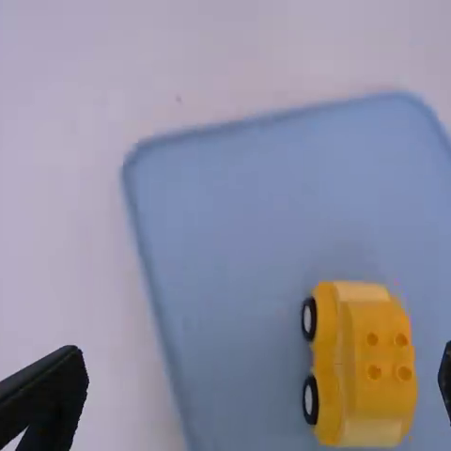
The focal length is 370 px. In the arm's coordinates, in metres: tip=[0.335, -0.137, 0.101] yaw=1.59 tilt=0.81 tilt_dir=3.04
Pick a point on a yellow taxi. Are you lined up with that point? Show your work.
Yellow taxi: at (366, 375)
Going straight down, the gripper lands at: (234, 364)
Error right in the image ≈ 0.059 m
Error up in the image ≈ -0.005 m
Image right, in the arm's axes = (cos(yaw), sin(yaw)) = (cos(1.59), sin(1.59)) = (-0.019, 1.000)
Image up, in the arm's axes = (-sin(yaw), cos(yaw)) = (-1.000, -0.019)
Move = error right × image right + error up × image up = 0.059 × (-0.019, 1.000) + (-0.005) × (-1.000, -0.019) = (0.004, 0.059) m
Goal = tip + move = (0.335, -0.137) + (0.004, 0.059) = (0.339, -0.078) m
Distance to move = √(0.004² + 0.059²) = 0.059 m
Lined up (within 0.02 m)? 0.059 ≥ 0.02, so no
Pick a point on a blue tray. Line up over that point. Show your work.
Blue tray: at (240, 235)
Going straight down, the gripper lands at: (234, 364)
Error right in the image ≈ 0.003 m
Error up in the image ≈ 0.084 m
Image right, in the arm's axes = (cos(yaw), sin(yaw)) = (cos(1.59), sin(1.59)) = (-0.019, 1.000)
Image up, in the arm's axes = (-sin(yaw), cos(yaw)) = (-1.000, -0.019)
Move = error right × image right + error up × image up = 0.003 × (-0.019, 1.000) + 0.084 × (-1.000, -0.019) = (-0.084, 0.001) m
Goal = tip + move = (0.335, -0.137) + (-0.084, 0.001) = (0.251, -0.136) m
Distance to move = √((-0.084)² + 0.001²) = 0.084 m
Lined up to begin with (within 0.02 m)? 0.084 ≥ 0.02, so no
